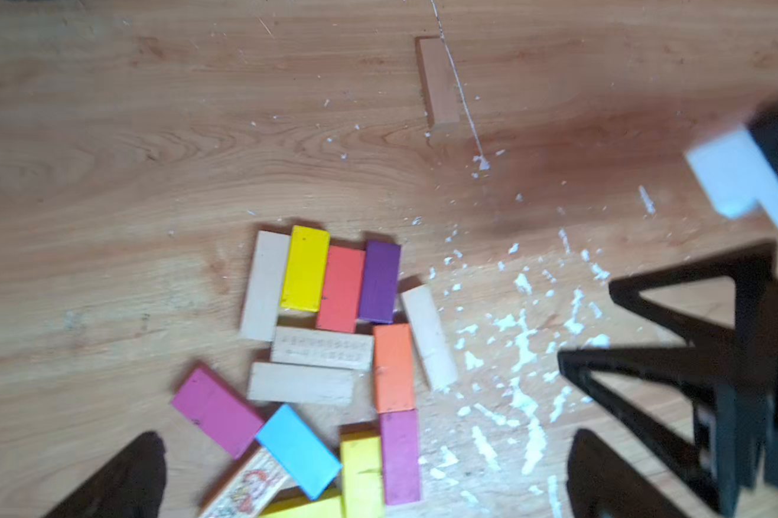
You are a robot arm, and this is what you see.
### A gripper heading camera-left to come level with the plain block at (x=207, y=402) halts here. Which error is this, overshot or stopped short?
Stopped short

### From the camera's view, to sweep the plain block at (x=207, y=402) away from the gripper, do you sweep to the left?
Yes

